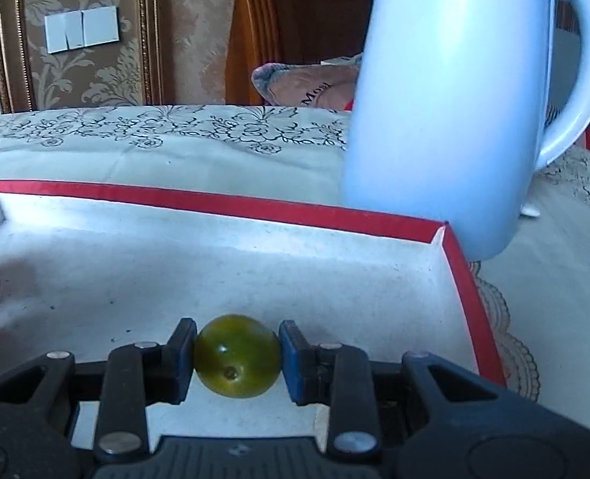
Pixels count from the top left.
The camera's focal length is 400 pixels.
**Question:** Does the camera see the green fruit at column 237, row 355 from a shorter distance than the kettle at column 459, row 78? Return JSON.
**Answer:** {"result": true}

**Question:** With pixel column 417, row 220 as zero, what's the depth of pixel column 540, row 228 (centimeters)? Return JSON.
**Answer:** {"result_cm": 7.9}

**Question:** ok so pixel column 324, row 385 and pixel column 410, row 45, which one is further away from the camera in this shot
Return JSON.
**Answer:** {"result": "pixel column 410, row 45"}

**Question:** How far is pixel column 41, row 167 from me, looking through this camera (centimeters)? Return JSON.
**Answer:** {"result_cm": 33.0}

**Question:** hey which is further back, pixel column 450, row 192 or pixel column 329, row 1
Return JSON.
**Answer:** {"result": "pixel column 329, row 1"}

